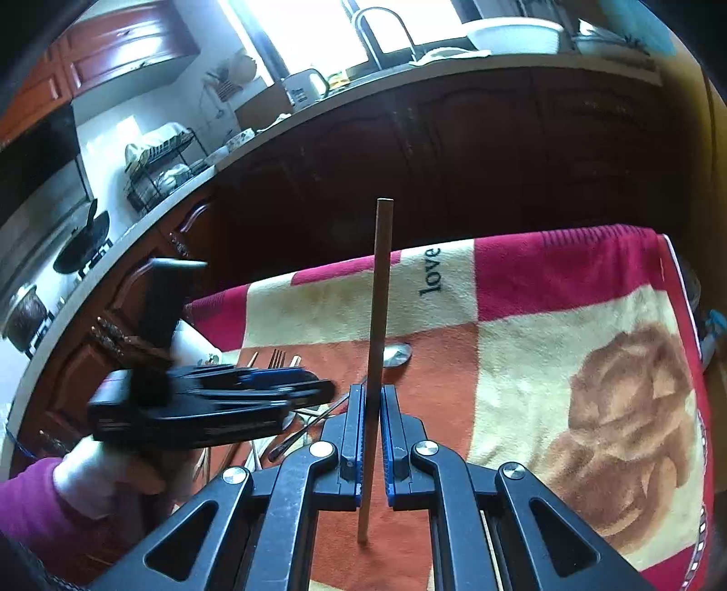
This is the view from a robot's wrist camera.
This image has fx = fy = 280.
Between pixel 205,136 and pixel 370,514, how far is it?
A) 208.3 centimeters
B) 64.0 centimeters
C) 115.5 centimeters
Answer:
A
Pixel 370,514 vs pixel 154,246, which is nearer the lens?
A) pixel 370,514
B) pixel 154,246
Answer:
A
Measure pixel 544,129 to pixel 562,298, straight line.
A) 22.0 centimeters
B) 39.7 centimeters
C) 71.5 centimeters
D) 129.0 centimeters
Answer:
C
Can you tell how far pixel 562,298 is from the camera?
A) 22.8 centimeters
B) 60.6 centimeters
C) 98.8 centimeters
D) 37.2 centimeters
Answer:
A
